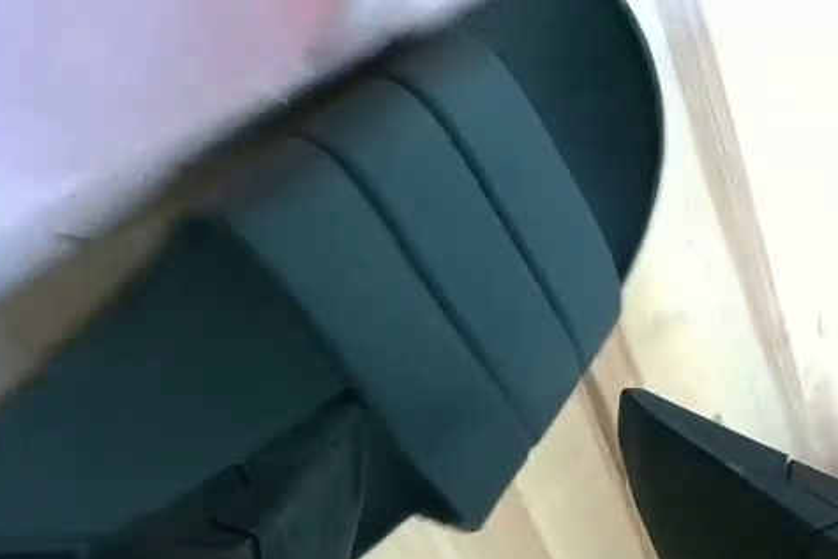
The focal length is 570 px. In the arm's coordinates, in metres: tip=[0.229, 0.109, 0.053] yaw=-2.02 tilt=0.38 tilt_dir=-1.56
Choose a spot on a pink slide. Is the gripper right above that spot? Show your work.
Pink slide: at (62, 94)
Where the gripper would land: (460, 373)
Gap right in the image ≈ -0.081 m
Gap up in the image ≈ 0.062 m
Image right, in the arm's axes = (cos(yaw), sin(yaw)) = (cos(-2.02), sin(-2.02)) = (-0.434, -0.901)
Image up, in the arm's axes = (-sin(yaw), cos(yaw)) = (0.901, -0.434)
Move = gap right × image right + gap up × image up = -0.081 × (-0.434, -0.901) + 0.062 × (0.901, -0.434) = (0.091, 0.046) m
Target = tip + move = (0.229, 0.109) + (0.091, 0.046) = (0.320, 0.155) m
Length of the move = √(0.091² + 0.046²) = 0.102 m
Lined up (within 0.02 m)? 0.102 ≥ 0.02, so no
